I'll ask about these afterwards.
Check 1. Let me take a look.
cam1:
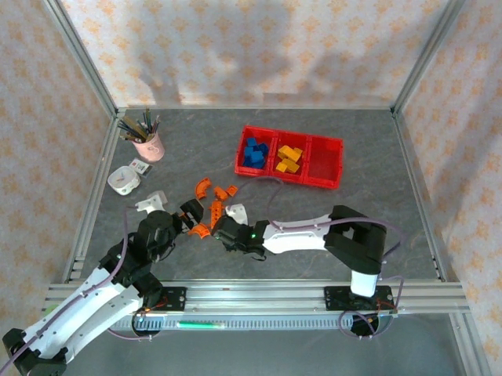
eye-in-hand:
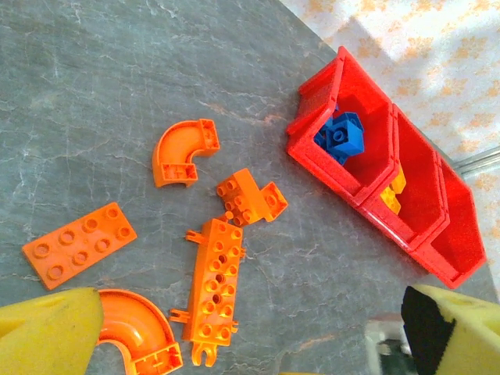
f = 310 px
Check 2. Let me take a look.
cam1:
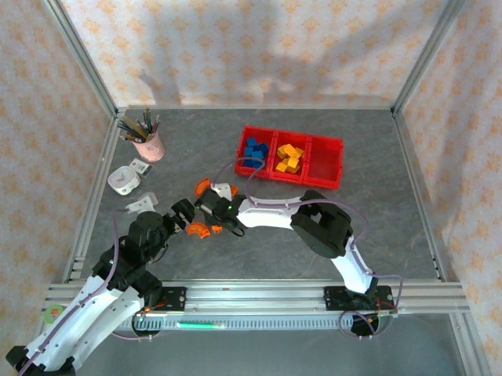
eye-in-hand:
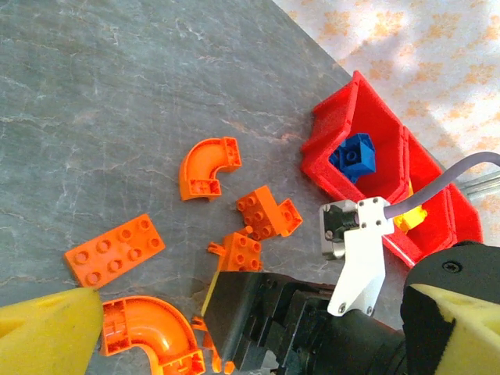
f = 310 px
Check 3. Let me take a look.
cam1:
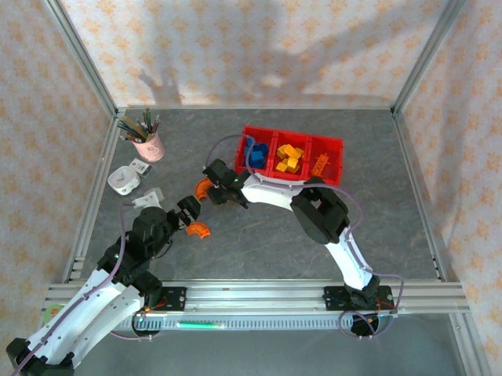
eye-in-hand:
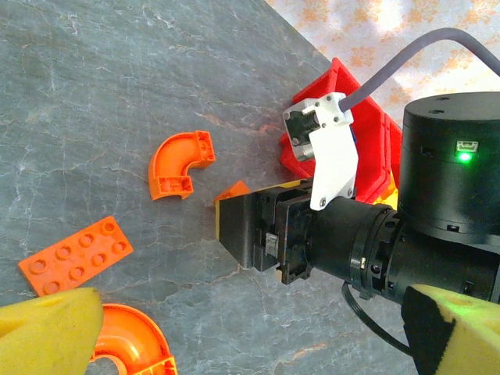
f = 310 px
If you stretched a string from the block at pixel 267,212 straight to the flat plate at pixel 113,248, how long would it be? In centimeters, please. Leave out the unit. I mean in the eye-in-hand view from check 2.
13.9
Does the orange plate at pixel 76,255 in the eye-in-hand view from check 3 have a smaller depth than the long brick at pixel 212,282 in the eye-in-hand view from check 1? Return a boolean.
True
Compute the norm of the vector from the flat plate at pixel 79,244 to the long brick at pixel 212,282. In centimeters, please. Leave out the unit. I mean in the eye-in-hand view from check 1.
9.9
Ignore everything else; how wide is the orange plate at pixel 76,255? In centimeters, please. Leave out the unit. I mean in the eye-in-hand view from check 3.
3.1
